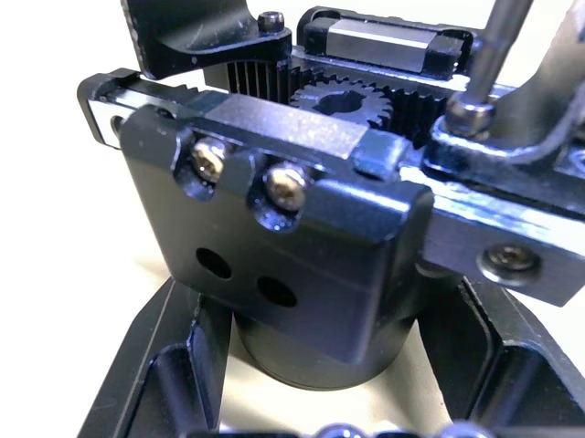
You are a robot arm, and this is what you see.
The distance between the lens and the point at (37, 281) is 102 millimeters.
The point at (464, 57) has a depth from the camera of 67 millimeters.
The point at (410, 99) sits 64 millimeters from the camera.
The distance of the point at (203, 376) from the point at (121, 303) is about 46 millimeters.
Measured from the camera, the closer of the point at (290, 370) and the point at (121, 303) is the point at (290, 370).
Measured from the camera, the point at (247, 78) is 71 millimeters away.
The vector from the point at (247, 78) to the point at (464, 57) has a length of 42 millimeters.
